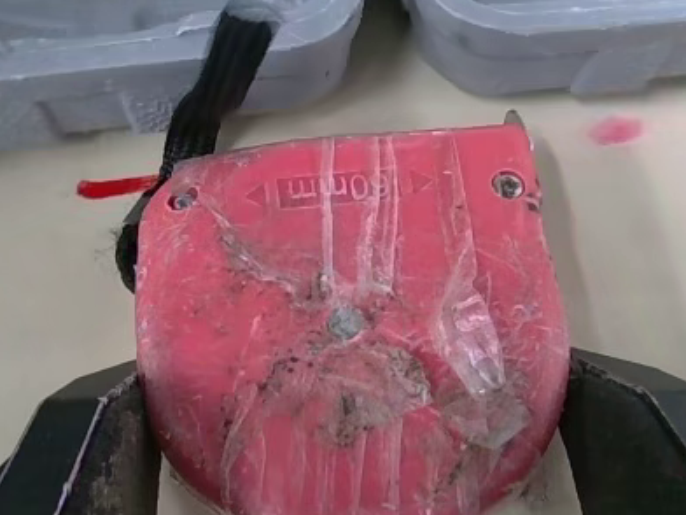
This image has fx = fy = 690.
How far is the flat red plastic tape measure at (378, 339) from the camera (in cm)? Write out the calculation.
True size ≈ 5.7 cm
Opposite edges: (137, 360), (564, 323)
Size in the image = sqrt((564 - 137)^2 + (360 - 323)^2) = 429 px
Distance = focal length * true size / size in the image = 690 * 5.7 / 429 = 9.2 cm
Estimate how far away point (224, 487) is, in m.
0.084
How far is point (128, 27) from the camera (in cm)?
12.4
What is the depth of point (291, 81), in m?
0.113
